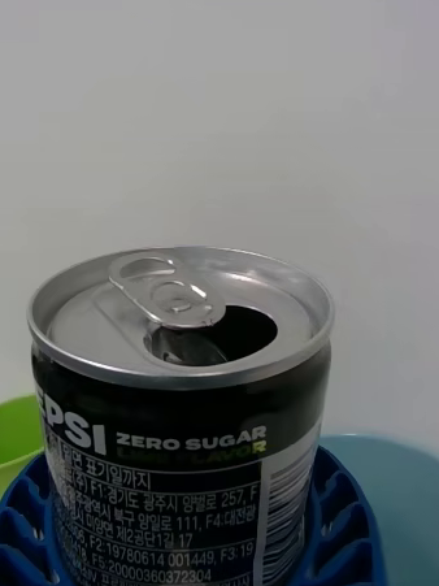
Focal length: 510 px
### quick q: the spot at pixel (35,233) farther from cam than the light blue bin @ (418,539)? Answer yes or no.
Yes

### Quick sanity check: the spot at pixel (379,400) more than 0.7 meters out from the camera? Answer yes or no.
No

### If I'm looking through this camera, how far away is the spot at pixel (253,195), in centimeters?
Approx. 37.1 centimeters

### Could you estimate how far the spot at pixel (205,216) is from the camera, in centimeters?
Approx. 39.8 centimeters

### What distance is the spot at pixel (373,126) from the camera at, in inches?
Approx. 12.4 inches

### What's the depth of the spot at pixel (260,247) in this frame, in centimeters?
Approx. 38.1 centimeters

